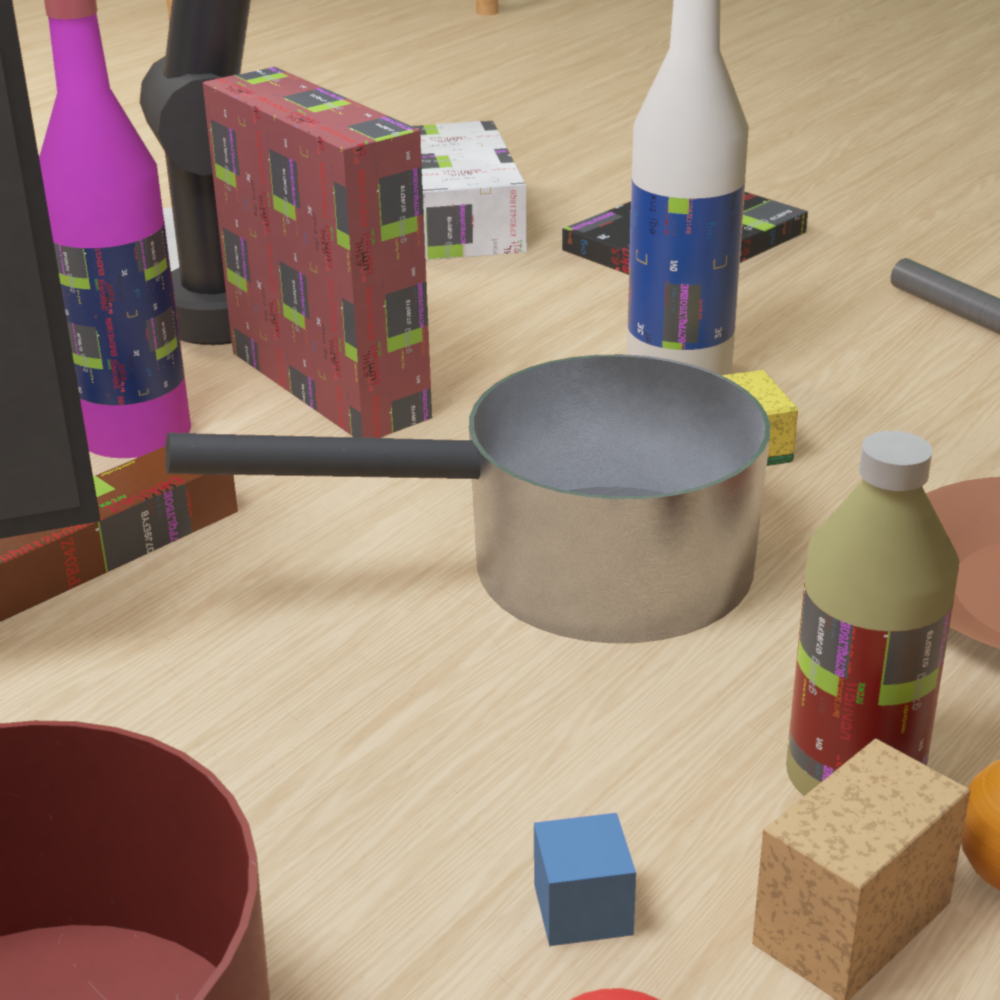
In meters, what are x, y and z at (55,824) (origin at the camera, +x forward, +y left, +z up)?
(0.682, 0.188, -0.137)

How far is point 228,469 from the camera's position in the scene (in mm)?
848

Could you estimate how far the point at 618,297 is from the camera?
4.203ft

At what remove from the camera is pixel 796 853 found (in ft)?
2.151

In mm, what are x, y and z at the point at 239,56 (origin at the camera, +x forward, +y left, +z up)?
(1141, 185, 314)

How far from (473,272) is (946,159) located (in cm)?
51.7

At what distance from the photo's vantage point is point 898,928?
2.242ft

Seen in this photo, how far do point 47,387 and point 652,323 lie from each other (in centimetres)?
46.1

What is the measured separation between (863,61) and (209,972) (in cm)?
143.4

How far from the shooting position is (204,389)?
3.792ft

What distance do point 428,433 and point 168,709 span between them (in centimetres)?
32.0

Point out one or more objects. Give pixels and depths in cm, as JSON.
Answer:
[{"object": "box", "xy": [470, 192], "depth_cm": 132.5}, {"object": "block", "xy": [584, 879], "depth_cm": 68.4}]

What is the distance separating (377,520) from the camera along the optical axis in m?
1.001

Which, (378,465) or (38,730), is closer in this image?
(38,730)

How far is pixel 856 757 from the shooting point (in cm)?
70.2

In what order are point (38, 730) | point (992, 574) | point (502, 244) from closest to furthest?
point (38, 730)
point (992, 574)
point (502, 244)

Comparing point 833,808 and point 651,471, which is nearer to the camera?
point 833,808

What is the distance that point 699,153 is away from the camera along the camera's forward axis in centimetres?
103.6
